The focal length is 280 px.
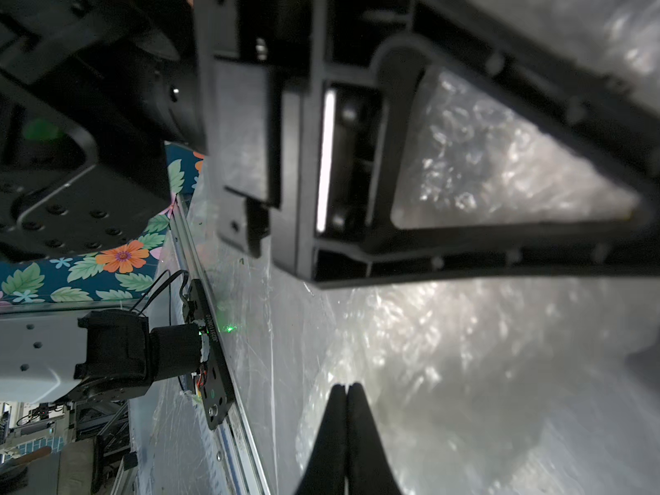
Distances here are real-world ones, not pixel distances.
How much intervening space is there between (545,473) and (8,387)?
400 mm

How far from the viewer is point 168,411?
53.3cm

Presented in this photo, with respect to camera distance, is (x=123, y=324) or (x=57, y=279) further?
(x=57, y=279)

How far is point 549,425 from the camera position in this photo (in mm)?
125

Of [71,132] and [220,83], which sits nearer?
[220,83]

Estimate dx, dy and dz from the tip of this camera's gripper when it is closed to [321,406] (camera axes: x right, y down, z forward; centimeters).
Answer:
(-0.9, 5.7, 10.4)

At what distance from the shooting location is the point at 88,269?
2.119 feet

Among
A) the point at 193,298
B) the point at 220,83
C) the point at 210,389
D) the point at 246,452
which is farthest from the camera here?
the point at 193,298

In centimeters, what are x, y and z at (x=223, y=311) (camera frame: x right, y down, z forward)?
(-15.0, 8.4, 39.7)

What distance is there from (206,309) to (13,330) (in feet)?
0.65

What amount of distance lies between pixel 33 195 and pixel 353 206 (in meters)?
0.14

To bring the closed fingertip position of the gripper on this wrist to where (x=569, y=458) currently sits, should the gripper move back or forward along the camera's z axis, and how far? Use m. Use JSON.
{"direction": "forward", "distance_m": 0.023}

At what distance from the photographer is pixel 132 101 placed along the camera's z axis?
0.12 meters

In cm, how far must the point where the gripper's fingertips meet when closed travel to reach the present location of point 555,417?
10.4

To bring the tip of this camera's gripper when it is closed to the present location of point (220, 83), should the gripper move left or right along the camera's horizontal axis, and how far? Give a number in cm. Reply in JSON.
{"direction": "left", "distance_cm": 2.7}

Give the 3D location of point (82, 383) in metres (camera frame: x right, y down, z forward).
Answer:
(-0.254, 0.130, 0.294)

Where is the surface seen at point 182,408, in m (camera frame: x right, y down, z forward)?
(-0.246, 0.253, 0.478)

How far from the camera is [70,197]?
12.1 cm

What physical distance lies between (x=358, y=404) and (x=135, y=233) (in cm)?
13.6

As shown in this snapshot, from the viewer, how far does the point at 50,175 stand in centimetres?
11.6

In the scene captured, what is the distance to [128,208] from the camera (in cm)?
13.4

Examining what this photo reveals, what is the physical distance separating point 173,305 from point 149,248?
206mm

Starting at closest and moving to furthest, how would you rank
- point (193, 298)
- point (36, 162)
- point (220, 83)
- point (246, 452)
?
point (220, 83) < point (36, 162) < point (246, 452) < point (193, 298)

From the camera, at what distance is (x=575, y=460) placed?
118 millimetres

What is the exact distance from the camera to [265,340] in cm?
30.8

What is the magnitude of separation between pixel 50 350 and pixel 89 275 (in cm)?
47.8

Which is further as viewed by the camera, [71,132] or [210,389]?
[210,389]
